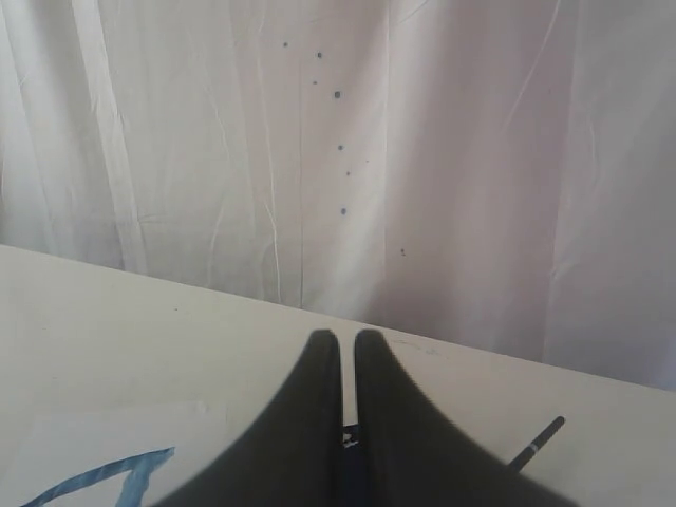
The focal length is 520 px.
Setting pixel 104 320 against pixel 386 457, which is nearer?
pixel 386 457

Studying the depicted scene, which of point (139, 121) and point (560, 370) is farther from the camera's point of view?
point (139, 121)

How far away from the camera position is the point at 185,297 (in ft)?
2.974

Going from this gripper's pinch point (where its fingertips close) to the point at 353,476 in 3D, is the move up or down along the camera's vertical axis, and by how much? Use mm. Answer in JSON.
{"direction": "down", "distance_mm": 214}

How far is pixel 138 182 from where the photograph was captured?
1042mm

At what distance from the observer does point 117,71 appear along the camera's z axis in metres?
0.987

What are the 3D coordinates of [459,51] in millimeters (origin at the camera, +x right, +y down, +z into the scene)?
(166, -243, 707)

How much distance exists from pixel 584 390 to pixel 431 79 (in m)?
0.461

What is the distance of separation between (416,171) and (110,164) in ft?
2.125

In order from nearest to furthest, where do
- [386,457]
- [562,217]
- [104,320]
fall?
[386,457] → [562,217] → [104,320]

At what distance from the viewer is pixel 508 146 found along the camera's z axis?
2.345 feet

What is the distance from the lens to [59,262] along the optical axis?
105.0 centimetres

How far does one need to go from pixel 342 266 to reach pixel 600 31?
0.498 m

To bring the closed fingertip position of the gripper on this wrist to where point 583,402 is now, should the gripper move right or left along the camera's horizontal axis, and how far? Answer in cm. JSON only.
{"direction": "right", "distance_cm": 30.4}

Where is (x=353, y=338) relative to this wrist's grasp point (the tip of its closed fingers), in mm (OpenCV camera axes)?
(23, 130, 673)

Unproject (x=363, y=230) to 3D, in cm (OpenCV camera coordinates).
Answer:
(4.3, -0.1, 84.7)

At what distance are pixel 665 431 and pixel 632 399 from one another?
0.060 metres

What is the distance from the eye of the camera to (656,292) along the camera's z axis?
0.689 metres

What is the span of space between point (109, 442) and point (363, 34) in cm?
62.1

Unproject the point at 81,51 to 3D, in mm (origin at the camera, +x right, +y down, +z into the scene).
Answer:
(-493, -347, 1015)

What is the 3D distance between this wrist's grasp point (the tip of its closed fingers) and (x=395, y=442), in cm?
4.7

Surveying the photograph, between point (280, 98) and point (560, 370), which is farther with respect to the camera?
point (280, 98)

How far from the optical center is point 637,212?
0.671 metres

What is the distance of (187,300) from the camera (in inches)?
35.36

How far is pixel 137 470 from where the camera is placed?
54.5cm

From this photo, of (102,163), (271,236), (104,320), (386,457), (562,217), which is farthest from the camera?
(102,163)

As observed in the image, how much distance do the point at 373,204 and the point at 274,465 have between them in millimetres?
765
